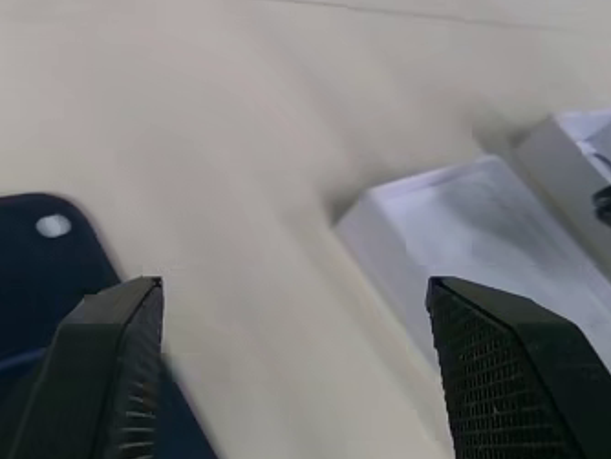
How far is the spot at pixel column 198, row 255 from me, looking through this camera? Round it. Approximately 21 cm
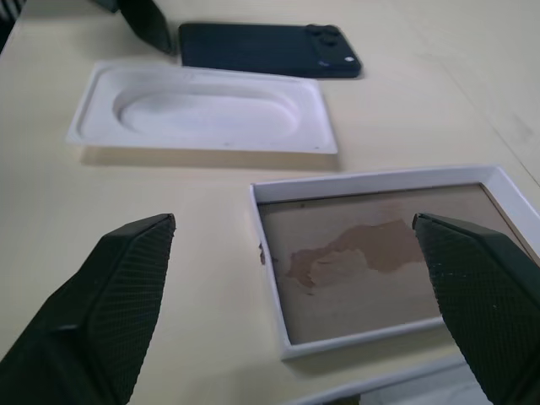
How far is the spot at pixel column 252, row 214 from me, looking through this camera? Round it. Approximately 20 cm
